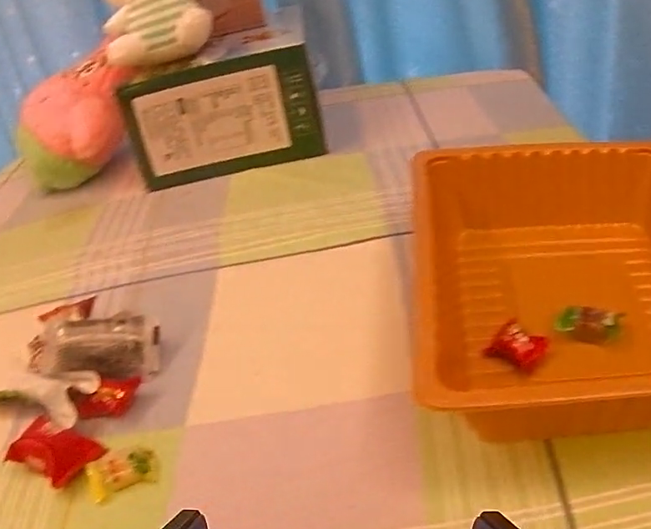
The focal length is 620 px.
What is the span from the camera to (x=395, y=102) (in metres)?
0.78

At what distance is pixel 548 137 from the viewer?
641mm

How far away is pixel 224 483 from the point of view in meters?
0.35

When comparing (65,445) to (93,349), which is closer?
(65,445)

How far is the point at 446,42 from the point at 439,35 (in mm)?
15

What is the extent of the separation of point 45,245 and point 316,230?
0.31 m

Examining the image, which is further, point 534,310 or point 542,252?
point 542,252

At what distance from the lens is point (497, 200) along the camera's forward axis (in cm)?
49.7

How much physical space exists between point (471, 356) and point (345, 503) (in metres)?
0.13

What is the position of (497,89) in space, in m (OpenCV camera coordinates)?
(0.219, -0.234, 0.776)

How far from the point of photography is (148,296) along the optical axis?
52.1 cm

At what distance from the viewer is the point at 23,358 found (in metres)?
0.49

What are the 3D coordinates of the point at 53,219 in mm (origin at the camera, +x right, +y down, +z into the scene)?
(-319, -63, 692)

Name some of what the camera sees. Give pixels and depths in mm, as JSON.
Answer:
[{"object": "red candy", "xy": [515, 346], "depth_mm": 372}, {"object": "tray", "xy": [617, 392], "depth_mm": 266}]

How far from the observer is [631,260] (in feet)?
1.47

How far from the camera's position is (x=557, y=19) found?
830 millimetres

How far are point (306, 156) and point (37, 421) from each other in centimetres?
40.4

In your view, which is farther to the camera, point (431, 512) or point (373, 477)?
point (373, 477)
